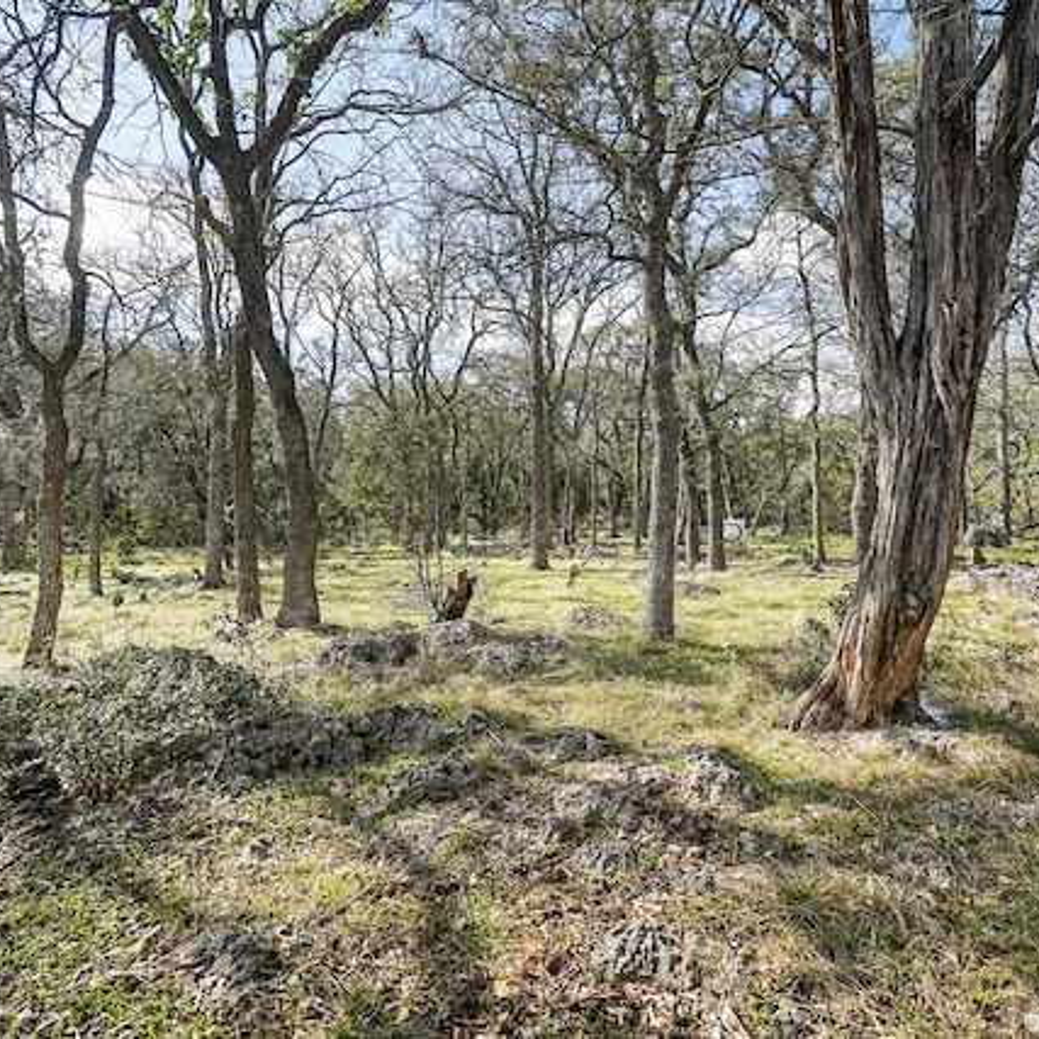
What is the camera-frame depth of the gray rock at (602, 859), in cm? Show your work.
Edges: (577, 866), (637, 850)
Real size across the view ≈ 26.6 cm
Apparent size = sqrt((637 - 577)^2 + (866 - 850)^2) = 62 px
Focal length ≈ 690 px
Distance from the camera = focal length * real size / apparent size = 690 * 26.6 / 62 = 296.0 cm
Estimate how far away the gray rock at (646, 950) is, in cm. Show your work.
Edges: (590, 953), (691, 952)
Real size across the view ≈ 34.8 cm
Apparent size = sqrt((691 - 590)^2 + (953 - 952)^2) = 101 px
Distance from the camera = focal length * real size / apparent size = 690 * 34.8 / 101 = 237.7 cm
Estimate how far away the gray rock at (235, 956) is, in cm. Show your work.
Edges: (178, 958), (280, 959)
Real size across the view ≈ 36.6 cm
Apparent size = sqrt((280 - 178)^2 + (959 - 958)^2) = 102 px
Distance from the camera = focal length * real size / apparent size = 690 * 36.6 / 102 = 247.6 cm
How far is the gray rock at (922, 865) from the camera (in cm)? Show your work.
Edges: (894, 865), (954, 865)
Real size across the view ≈ 24.0 cm
Apparent size = 954 - 894 = 60 px
Distance from the camera = focal length * real size / apparent size = 690 * 24.0 / 60 = 276.0 cm
